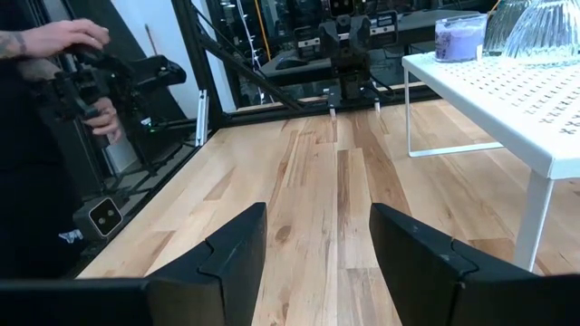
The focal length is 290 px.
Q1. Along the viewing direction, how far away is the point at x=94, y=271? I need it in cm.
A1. That's 35.9 centimeters.

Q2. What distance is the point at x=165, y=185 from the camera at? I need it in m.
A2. Around 0.549 meters.

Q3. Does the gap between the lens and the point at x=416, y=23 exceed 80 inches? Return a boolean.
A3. false

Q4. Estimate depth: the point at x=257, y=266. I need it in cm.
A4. Somewhere near 8.8 centimeters.

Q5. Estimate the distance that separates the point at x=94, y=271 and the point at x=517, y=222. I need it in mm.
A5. Around 490 millimeters.

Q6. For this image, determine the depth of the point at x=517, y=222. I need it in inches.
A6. The camera is 12.2 inches from the point at x=517, y=222.

